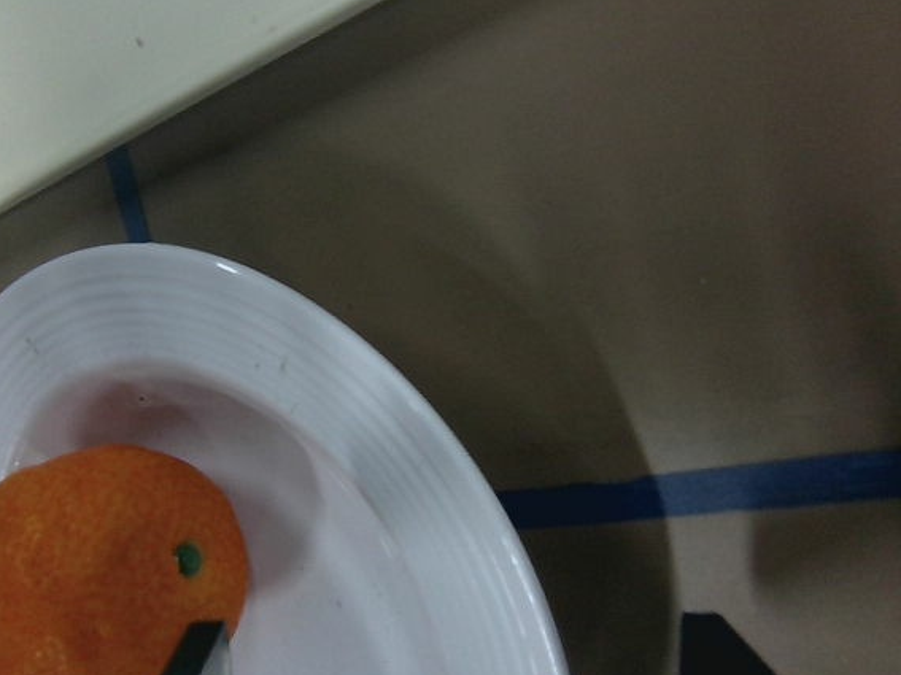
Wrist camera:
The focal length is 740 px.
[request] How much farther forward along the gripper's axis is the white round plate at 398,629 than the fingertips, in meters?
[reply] 0.034 meters.
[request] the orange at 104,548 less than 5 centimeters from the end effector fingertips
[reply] No.
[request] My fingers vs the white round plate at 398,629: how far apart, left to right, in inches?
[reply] Left: 0.4 inches.
